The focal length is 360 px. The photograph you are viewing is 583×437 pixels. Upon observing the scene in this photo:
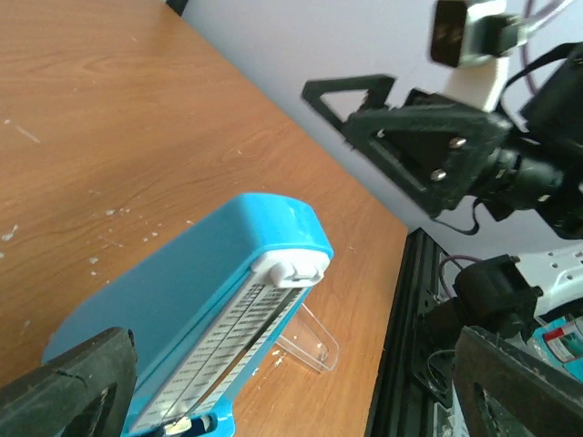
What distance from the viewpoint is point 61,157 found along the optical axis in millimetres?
334

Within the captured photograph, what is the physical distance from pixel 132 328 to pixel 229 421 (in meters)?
0.101

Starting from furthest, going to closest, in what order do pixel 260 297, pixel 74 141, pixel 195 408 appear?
pixel 74 141 → pixel 195 408 → pixel 260 297

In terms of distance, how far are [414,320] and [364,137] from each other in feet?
1.257

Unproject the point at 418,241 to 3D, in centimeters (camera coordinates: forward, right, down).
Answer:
(71.7, 26.2, 4.5)

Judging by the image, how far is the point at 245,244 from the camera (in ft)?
0.380

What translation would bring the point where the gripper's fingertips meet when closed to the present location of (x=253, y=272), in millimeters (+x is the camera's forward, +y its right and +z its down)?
(22, -13, -17)

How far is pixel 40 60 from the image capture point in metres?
0.401

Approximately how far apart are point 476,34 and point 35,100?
0.400 metres

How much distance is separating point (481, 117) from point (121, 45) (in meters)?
0.531

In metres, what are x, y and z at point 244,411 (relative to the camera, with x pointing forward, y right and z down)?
(0.284, -0.035, 0.154)

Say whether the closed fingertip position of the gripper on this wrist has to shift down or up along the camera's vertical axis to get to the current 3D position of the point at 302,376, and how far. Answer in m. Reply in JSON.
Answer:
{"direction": "down", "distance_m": 0.116}

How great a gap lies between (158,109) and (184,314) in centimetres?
41.6

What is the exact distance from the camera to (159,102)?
491 millimetres

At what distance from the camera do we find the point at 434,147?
0.211 metres

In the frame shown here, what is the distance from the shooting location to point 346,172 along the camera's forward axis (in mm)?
732

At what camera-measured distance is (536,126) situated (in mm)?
255

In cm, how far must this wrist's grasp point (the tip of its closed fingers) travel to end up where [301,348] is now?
28.4

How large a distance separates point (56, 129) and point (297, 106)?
1.672 ft

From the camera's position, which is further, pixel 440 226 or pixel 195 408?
pixel 440 226

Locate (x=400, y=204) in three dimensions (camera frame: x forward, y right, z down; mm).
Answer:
(766, 240, -33)

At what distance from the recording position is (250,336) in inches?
5.92

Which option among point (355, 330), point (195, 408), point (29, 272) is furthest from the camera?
point (355, 330)

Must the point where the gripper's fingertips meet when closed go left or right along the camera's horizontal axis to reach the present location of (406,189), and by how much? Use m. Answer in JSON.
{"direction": "right", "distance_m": 0.069}

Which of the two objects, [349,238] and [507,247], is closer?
[349,238]

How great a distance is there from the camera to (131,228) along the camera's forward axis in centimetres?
33.0

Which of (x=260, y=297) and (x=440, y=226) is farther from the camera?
(x=440, y=226)
